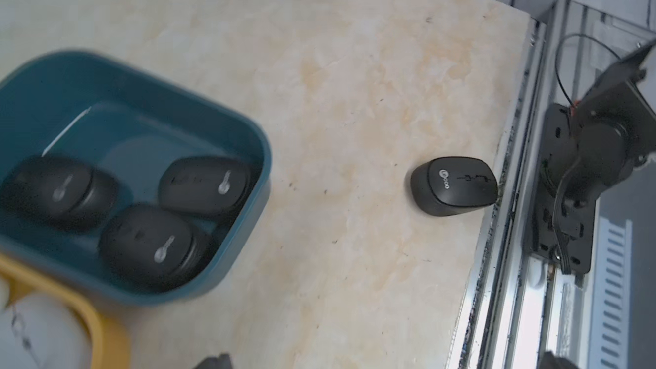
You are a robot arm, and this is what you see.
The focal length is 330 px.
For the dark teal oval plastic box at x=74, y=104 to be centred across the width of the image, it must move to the right.
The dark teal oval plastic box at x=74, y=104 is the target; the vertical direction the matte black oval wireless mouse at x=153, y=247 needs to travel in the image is up.
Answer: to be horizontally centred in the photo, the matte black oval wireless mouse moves right.
